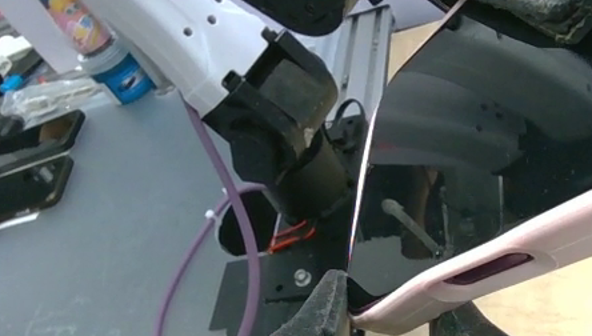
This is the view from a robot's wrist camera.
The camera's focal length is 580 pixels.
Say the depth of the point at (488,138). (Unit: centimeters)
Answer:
About 10.0 cm.
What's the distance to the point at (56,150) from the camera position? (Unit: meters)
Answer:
About 0.789 m.
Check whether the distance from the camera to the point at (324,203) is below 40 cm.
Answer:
Nope.
